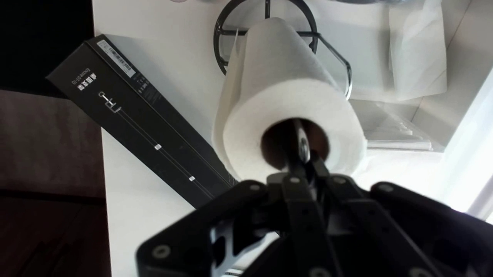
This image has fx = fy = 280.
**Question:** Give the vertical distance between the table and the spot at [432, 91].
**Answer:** approximately 3.2 centimetres

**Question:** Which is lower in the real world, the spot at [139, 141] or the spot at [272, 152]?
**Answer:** the spot at [139, 141]

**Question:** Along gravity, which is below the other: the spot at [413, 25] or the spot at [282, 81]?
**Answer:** the spot at [413, 25]

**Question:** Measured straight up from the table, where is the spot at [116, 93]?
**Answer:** approximately 6.5 centimetres

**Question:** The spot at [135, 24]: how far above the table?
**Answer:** approximately 0.0 centimetres

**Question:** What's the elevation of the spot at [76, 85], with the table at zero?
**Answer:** approximately 6.8 centimetres

